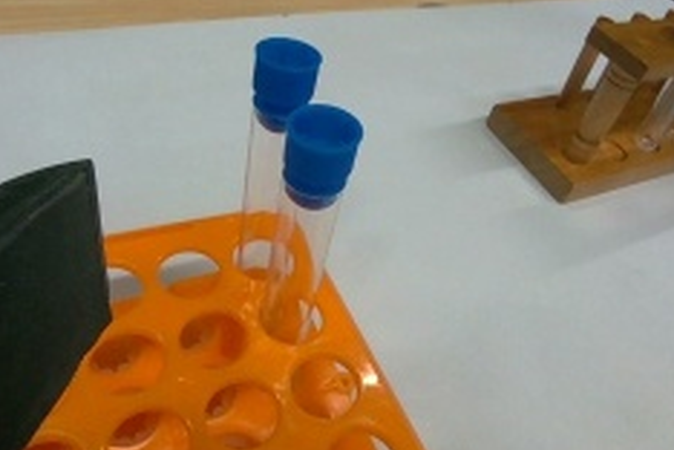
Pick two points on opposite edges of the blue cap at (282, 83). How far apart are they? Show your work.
Actual size ≈ 1.5 cm
Opposite edges: (254, 83), (315, 83)
Size in pixels = 315 - 254 = 61 px
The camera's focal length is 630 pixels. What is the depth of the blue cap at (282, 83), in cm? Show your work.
Distance from the camera = focal length × actual size / size in pixels = 630 × 1.5 / 61 = 15.5 cm
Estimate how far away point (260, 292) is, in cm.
18.1
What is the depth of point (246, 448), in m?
0.161
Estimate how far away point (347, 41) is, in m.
0.397
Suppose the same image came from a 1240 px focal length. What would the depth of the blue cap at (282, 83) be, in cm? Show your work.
Distance from the camera = focal length × actual size / size in pixels = 1240 × 1.5 / 61 = 30.5 cm
